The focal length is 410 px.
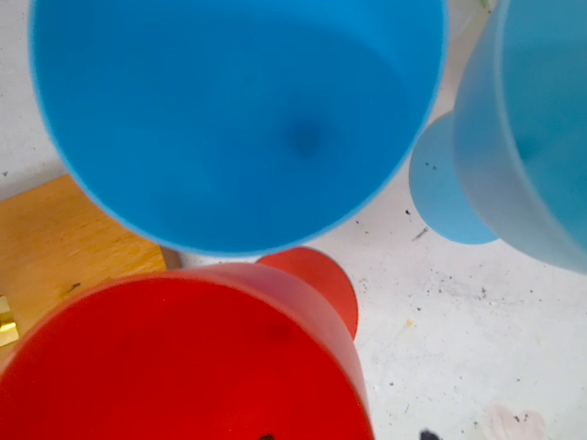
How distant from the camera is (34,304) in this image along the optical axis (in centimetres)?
25.2

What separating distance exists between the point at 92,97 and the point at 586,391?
0.908 ft

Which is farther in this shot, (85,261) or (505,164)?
(85,261)

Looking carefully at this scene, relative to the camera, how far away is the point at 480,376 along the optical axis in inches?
9.05

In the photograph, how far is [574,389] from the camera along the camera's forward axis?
0.221m

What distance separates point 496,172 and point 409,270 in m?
0.161

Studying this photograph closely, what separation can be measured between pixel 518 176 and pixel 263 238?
0.052 m

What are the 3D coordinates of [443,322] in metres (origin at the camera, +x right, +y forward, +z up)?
(0.090, 0.234, -0.058)

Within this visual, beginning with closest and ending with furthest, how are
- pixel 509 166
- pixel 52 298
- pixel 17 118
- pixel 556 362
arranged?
pixel 509 166 < pixel 556 362 < pixel 52 298 < pixel 17 118

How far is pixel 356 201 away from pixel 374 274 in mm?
167

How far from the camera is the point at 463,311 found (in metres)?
0.232

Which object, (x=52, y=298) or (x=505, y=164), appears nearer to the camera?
(x=505, y=164)

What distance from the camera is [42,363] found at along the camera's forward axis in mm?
99

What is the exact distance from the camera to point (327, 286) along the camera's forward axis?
0.799ft

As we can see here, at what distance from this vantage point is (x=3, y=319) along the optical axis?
256 millimetres

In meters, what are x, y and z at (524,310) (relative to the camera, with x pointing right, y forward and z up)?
(0.138, 0.226, -0.051)

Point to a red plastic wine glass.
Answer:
(153, 406)

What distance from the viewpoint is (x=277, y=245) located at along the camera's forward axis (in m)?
0.081
